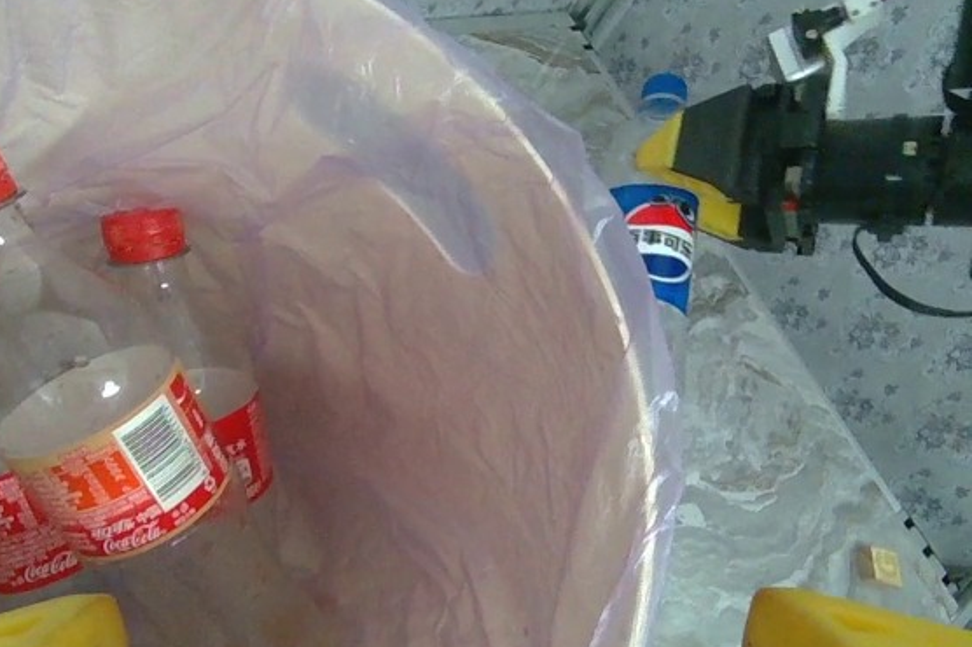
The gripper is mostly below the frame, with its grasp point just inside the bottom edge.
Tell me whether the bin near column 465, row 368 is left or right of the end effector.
right
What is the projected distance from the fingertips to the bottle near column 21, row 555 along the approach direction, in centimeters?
approx. 12.6cm
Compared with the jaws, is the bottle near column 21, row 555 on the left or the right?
left
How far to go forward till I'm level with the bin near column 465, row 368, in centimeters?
approx. 14.8cm
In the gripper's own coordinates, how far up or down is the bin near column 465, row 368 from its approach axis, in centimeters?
3.0cm down
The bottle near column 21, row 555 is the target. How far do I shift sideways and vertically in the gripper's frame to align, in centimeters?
14.9cm to the left, 9.6cm down
